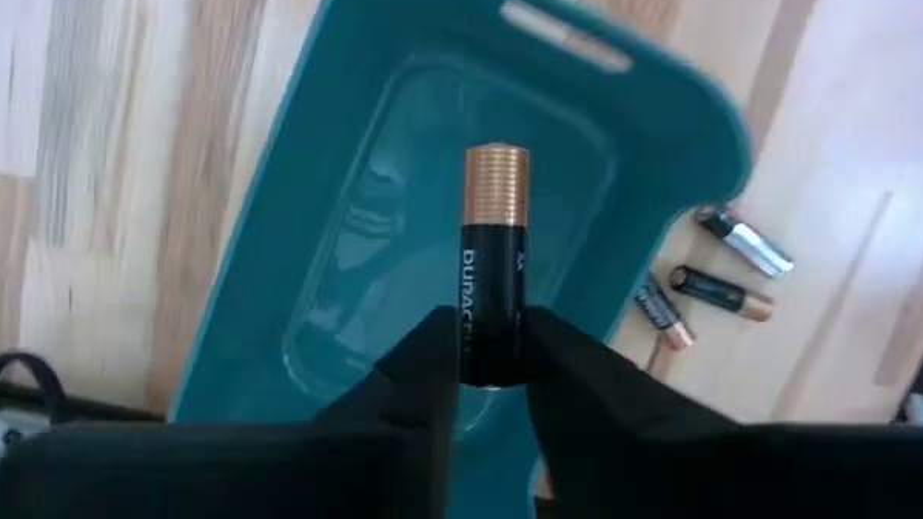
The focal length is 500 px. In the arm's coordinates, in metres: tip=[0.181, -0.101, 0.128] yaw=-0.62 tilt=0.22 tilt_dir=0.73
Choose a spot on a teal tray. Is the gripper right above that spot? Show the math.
Teal tray: pixel (427, 79)
Spot straight below the gripper: (490, 334)
Gap right in the image ≈ -0.011 m
Gap up in the image ≈ 0.079 m
Image right, in the arm's axes = (cos(yaw), sin(yaw)) = (cos(-0.62), sin(-0.62)) = (0.814, -0.581)
Image up, in the arm's axes = (-sin(yaw), cos(yaw)) = (0.581, 0.814)
Move = gap right · image right + gap up · image up = -0.011 · (0.814, -0.581) + 0.079 · (0.581, 0.814) = (0.037, 0.071) m
Goal = tip + move = (0.181, -0.101) + (0.037, 0.071) = (0.218, -0.030) m
Length of the move = √(0.037² + 0.071²) = 0.080 m
Lined up (within 0.02 m)? 0.080 ≥ 0.02, so no
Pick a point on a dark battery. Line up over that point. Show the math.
Dark battery: pixel (495, 187)
Spot straight below the gripper: (490, 334)
Gap right in the image ≈ 0.000 m
Gap up in the image ≈ 0.032 m
Image right, in the arm's axes = (cos(yaw), sin(yaw)) = (cos(-0.62), sin(-0.62)) = (0.814, -0.581)
Image up, in the arm's axes = (-sin(yaw), cos(yaw)) = (0.581, 0.814)
Move = gap right · image right + gap up · image up = 0.000 · (0.814, -0.581) + 0.032 · (0.581, 0.814) = (0.019, 0.026) m
Goal = tip + move = (0.181, -0.101) + (0.019, 0.026) = (0.200, -0.075) m
Length of the move = √(0.019² + 0.026²) = 0.032 m
Lined up already (within 0.02 m)? 0.032 ≥ 0.02, so no
